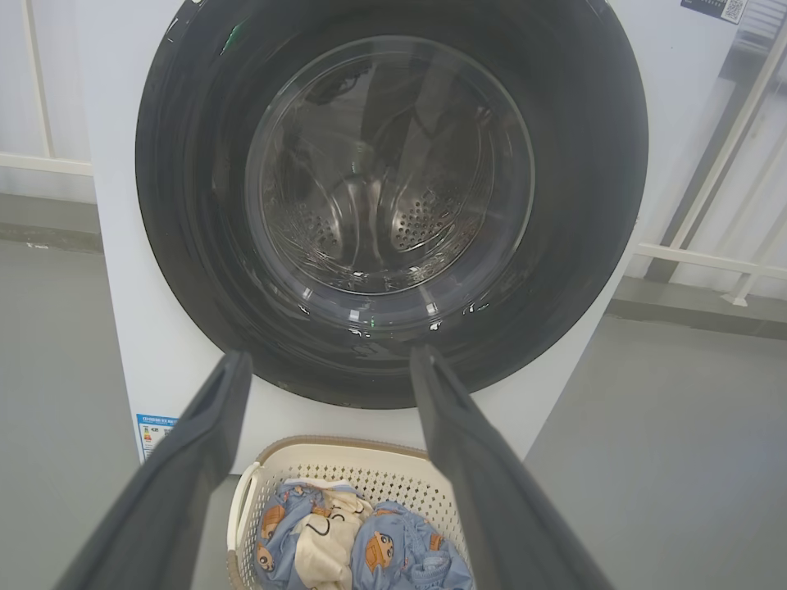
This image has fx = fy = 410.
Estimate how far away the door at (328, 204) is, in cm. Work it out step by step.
Real size ≈ 46.8 cm
Opposite edges: (139, 204), (639, 204)
Apparent size = 639 - 139 = 500 px
Depth = focal length · real size / apparent size = 410 · 46.8 / 500 = 38.4 cm
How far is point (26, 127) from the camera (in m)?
1.060
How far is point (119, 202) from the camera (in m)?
0.415
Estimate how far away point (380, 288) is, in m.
0.506
